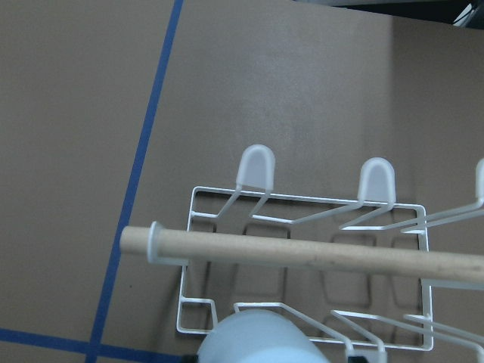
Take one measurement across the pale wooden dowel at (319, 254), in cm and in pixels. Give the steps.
Real size ≈ 1.3 cm
Edge pixels: (318, 269), (320, 242)
Size in pixels = √((320 − 318)² + (269 − 242)²) = 27 px
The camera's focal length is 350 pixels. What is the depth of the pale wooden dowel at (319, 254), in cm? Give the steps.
Depth = focal length × real size / size in pixels = 350 × 1.3 / 27 = 16.9 cm
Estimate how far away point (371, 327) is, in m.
0.323
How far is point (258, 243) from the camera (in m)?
0.167
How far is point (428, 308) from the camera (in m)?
0.328
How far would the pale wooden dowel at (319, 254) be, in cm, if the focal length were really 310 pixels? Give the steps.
Depth = focal length × real size / size in pixels = 310 × 1.3 / 27 = 14.9 cm
